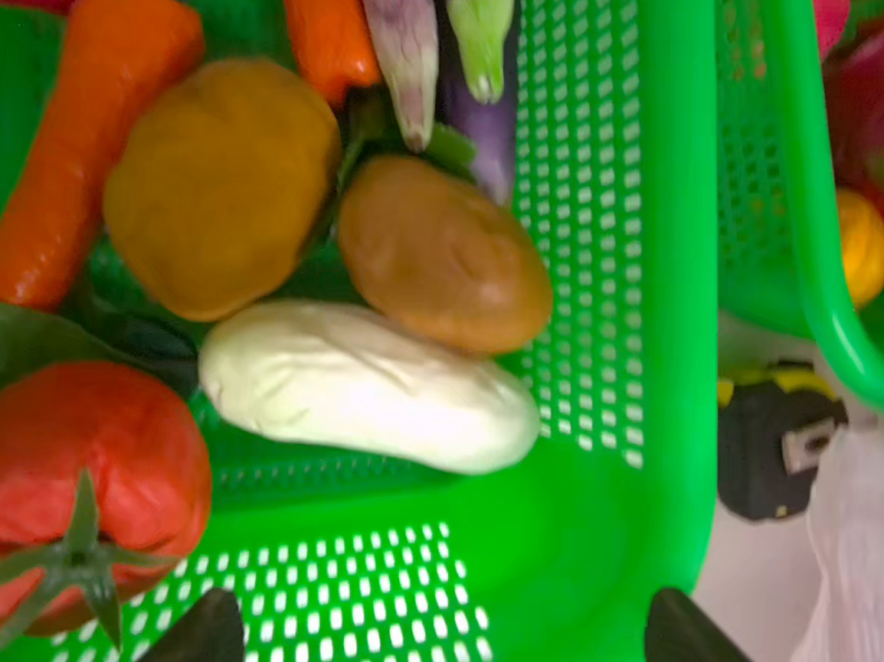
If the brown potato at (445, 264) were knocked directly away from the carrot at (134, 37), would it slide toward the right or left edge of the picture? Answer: right
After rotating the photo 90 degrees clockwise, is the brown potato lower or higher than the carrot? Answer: lower
